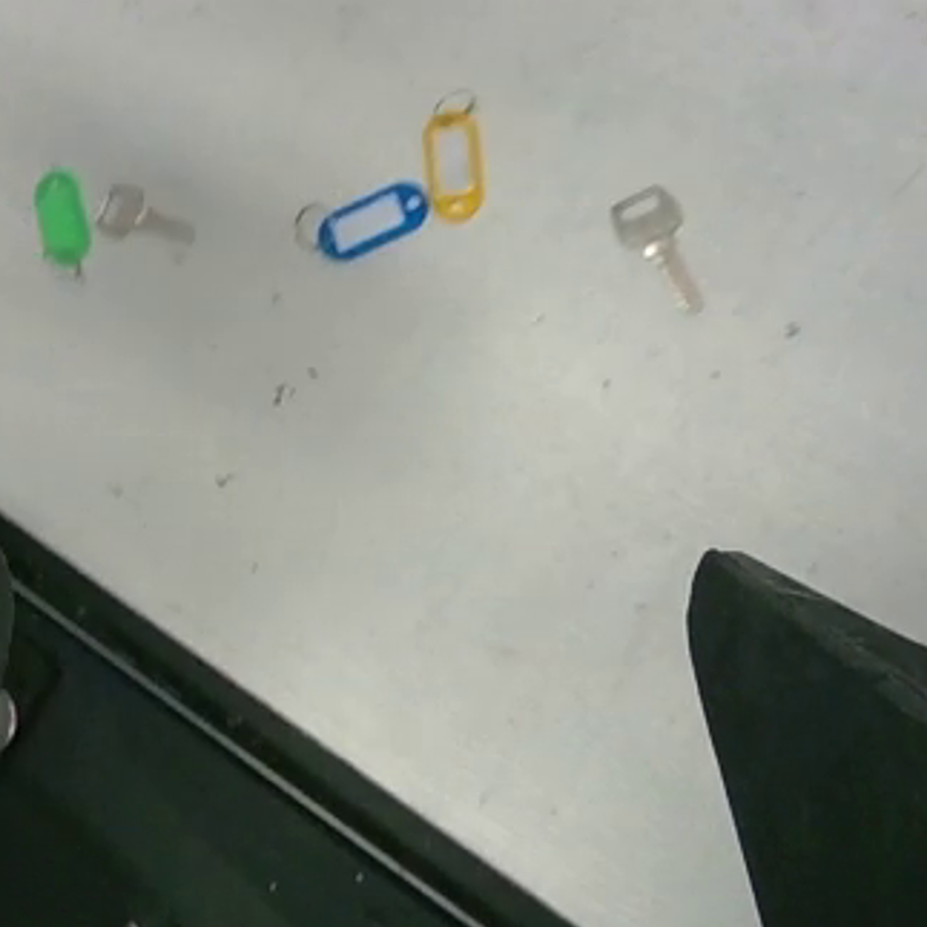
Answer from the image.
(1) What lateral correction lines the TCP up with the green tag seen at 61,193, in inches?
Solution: Left by 5.6 inches
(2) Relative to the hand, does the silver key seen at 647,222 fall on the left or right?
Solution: Right
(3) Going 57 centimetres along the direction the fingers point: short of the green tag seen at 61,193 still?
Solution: No
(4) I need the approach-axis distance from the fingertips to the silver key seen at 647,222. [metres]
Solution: 0.260 metres
